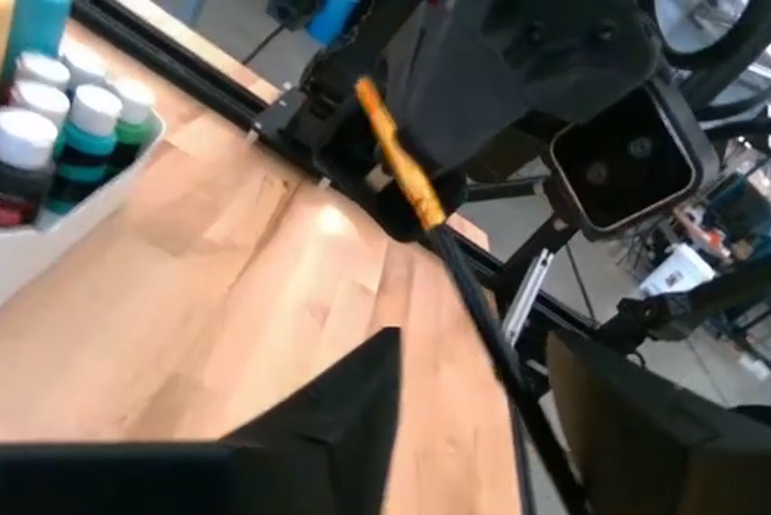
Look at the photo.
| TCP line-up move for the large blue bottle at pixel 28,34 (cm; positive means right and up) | -27.2, +9.4 |
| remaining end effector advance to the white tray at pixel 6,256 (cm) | 14.7 |
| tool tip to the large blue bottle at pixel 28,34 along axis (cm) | 24.0 |
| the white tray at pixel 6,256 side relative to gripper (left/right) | left |
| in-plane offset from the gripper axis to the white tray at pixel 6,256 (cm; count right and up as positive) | -24.4, -2.5 |
